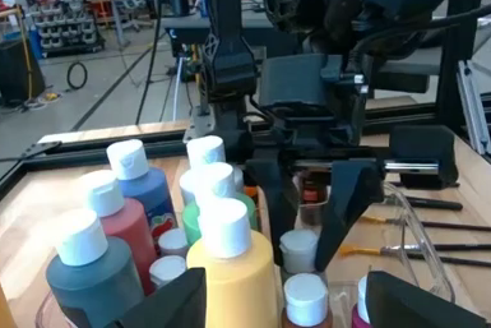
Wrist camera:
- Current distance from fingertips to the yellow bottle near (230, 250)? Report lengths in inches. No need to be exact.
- ~4 inches
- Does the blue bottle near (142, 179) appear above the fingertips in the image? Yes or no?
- yes
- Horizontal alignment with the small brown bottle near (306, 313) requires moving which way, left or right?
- right
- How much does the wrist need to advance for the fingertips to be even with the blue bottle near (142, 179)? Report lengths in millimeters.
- ~211 millimeters
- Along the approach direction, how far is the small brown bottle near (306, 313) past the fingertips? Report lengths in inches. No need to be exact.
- ~5 inches
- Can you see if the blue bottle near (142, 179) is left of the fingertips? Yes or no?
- yes
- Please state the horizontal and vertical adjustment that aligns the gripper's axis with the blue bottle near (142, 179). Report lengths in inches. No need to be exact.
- left by 4 inches, down by 1 inch
